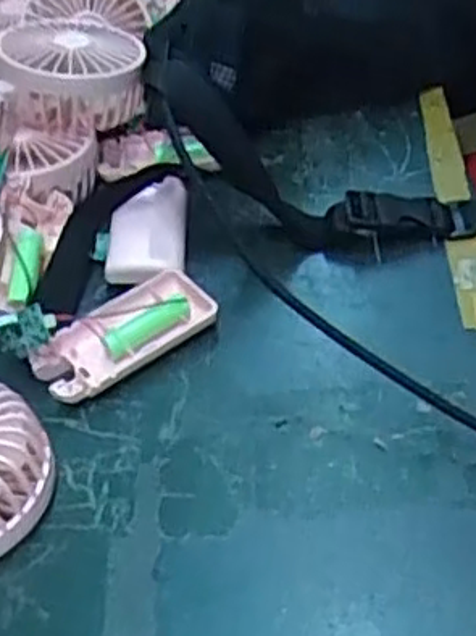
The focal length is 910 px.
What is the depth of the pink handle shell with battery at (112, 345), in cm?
47.1
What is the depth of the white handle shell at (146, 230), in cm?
52.6
